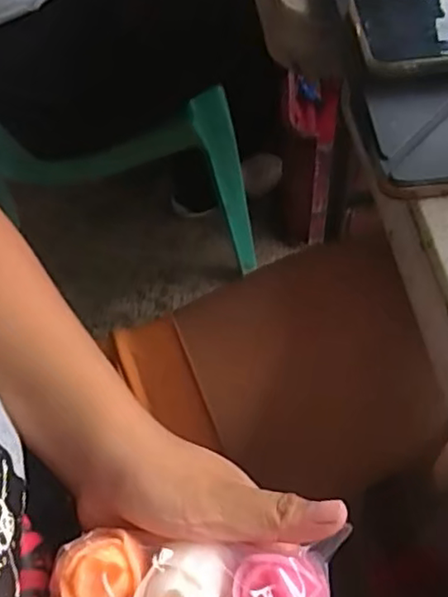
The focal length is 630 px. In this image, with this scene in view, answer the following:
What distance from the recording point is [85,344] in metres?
0.320

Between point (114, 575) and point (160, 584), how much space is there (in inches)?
0.78

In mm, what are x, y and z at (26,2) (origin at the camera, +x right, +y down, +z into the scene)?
(-200, -303, 658)

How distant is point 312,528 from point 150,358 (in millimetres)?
193

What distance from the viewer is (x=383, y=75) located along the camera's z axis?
36.0 cm

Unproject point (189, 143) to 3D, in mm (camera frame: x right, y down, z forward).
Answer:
(-46, -219, 887)

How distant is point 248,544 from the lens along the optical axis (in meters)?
0.265

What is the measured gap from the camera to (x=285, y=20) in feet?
1.453

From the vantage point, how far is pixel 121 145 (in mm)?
816

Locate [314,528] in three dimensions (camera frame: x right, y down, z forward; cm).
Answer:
(3.8, 9.4, 25.4)

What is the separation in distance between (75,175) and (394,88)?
0.548 meters

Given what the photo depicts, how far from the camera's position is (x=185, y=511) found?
0.858 ft

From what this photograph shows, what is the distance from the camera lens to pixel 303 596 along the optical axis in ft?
0.795

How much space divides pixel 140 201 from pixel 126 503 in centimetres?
105.4

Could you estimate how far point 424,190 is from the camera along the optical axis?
1.071 feet

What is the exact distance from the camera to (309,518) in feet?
0.841
